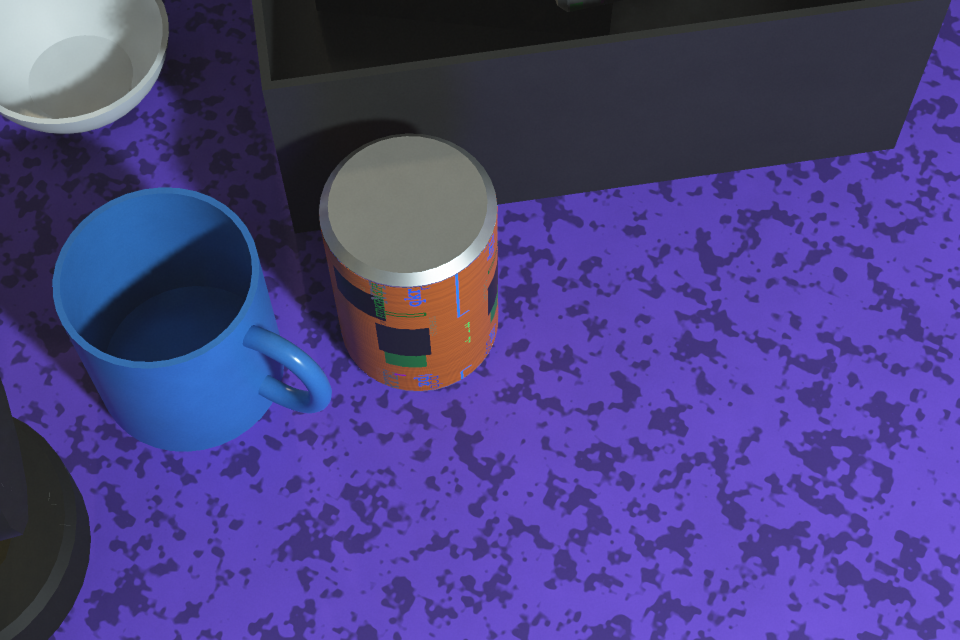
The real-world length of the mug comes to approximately 12.2 centimeters.
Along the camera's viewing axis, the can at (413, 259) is 66.3 centimeters out.
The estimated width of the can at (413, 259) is 7.2 centimeters.
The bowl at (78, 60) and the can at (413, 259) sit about 27.5 centimeters from each other.
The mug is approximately 8.5 centimeters in width.
